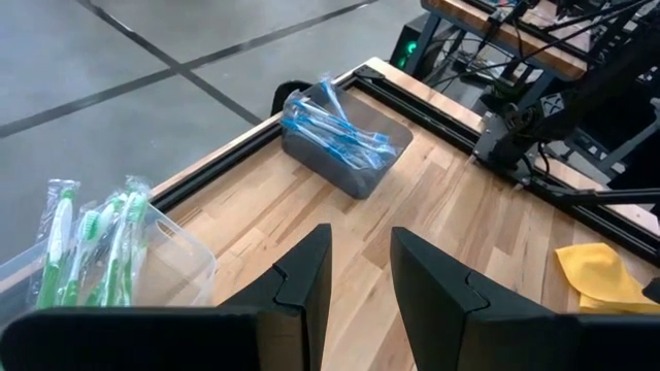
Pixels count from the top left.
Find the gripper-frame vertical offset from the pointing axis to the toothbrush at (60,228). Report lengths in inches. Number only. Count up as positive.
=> -3.3
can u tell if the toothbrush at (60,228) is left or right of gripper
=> left
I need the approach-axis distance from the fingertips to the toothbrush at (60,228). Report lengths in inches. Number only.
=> 6.9
